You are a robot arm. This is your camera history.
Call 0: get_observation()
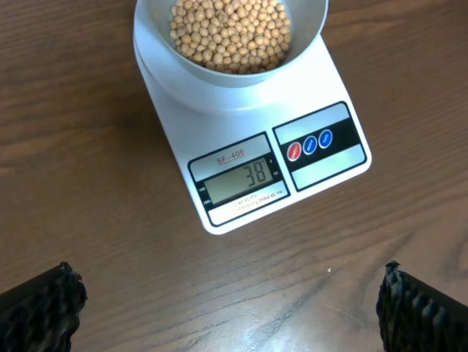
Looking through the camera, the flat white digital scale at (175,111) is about 24.4 cm away.
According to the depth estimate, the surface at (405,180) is 28.2 cm from the camera.
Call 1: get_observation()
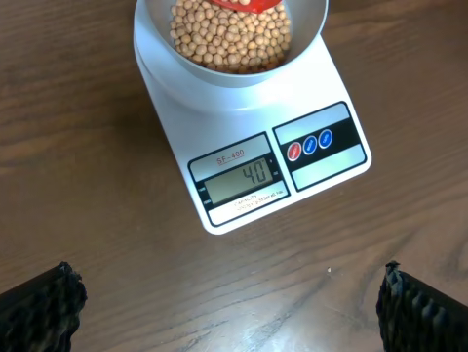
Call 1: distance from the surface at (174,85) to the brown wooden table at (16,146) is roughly 14.1 cm
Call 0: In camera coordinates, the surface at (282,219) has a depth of 26.7 cm.
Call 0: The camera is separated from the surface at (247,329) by 25.2 cm.
